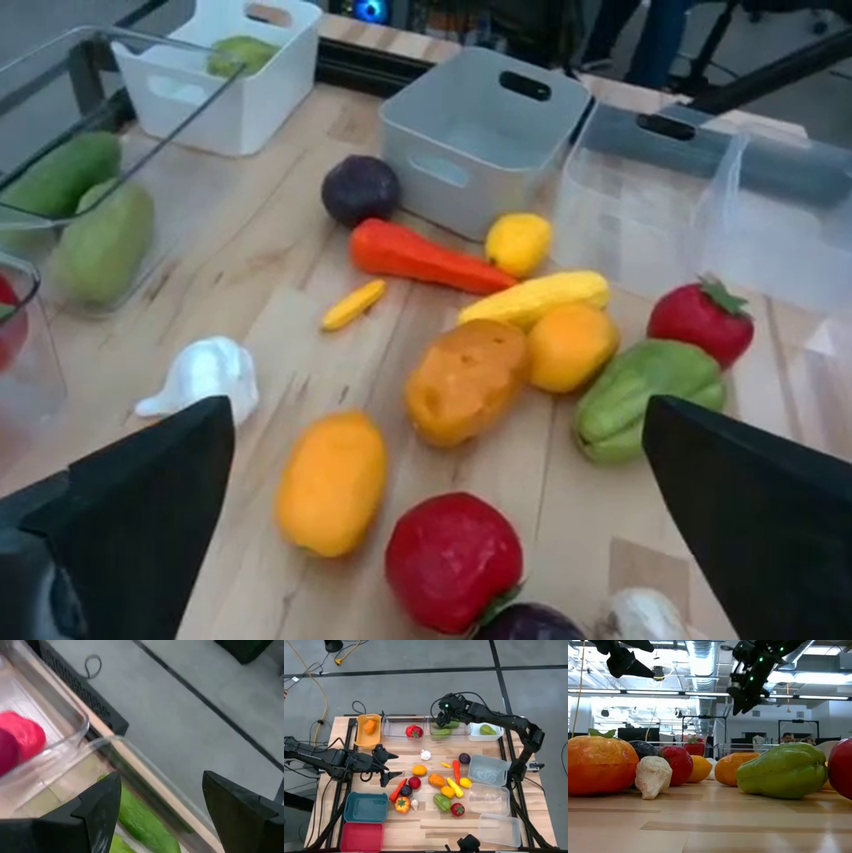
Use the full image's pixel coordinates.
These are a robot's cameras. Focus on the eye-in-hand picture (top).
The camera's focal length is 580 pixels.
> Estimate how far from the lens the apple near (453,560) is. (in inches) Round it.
10
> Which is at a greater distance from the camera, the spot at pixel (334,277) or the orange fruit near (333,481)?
spot at pixel (334,277)
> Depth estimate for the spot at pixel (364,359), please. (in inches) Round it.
16
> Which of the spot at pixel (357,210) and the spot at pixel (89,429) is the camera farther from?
spot at pixel (357,210)
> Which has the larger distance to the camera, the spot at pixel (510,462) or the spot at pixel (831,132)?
spot at pixel (831,132)
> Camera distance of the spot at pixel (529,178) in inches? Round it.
18
